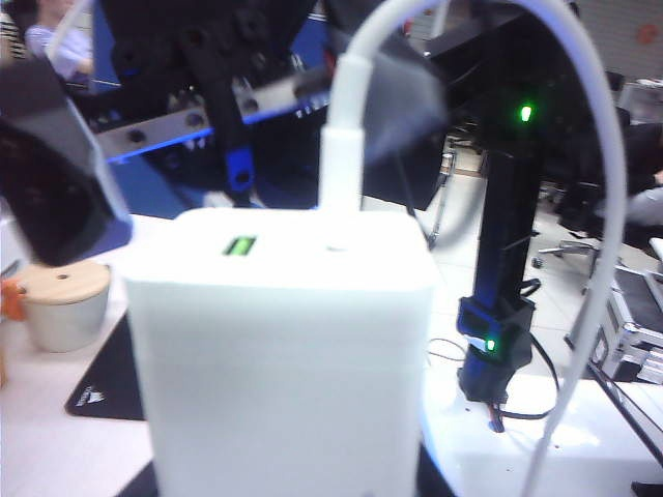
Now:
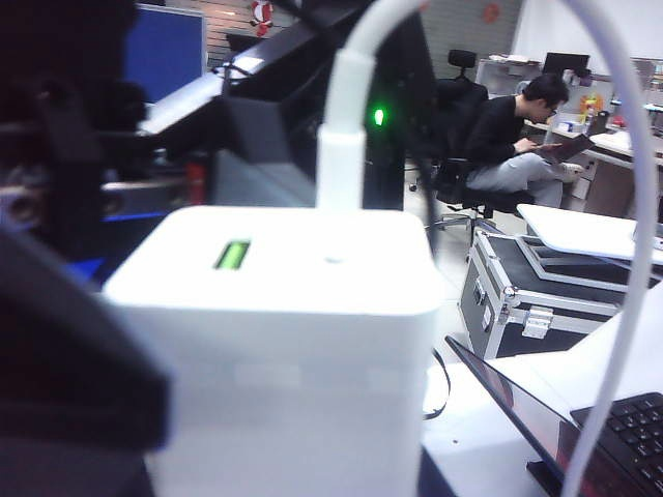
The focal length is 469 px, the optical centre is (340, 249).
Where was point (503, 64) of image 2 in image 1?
[654, 89]
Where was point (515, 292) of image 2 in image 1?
[636, 329]
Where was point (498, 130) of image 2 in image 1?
[638, 159]
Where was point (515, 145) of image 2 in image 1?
[656, 176]
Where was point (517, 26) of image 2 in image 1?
out of view
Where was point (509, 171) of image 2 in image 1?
[646, 203]
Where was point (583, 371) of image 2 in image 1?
out of view
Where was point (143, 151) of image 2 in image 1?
moved
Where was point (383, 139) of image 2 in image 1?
[534, 135]
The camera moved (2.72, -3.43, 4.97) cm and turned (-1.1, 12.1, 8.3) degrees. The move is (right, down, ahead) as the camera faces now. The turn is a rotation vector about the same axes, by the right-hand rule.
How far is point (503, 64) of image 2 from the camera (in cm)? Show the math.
Same point in image 1: (654, 89)
Lens distortion: small
Corrected for the turn = (654, 89) rotated by (1.1, -12.1, -8.3) degrees = (505, 63)
Shift in x = 505 - 503 = 2 px, too small to triangulate
Depth by eye ≈ 378.1 cm
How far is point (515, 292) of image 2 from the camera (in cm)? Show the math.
Same point in image 1: (636, 329)
Lens distortion: small
Corrected for the turn = (636, 329) rotated by (1.1, -12.1, -8.3) degrees = (519, 280)
Shift in y = 280 - 292 = -12 px
Pixels from centre = 280 - 249 = 31 px
Depth = (focal length × move down - pixels from centre × move ahead) / shift = (469 × (-3.43) - 31 × 4.97) / (-12) = (-1608.67 - 154.07) / (-12) = -1762.74 / (-12) = 146.9 cm
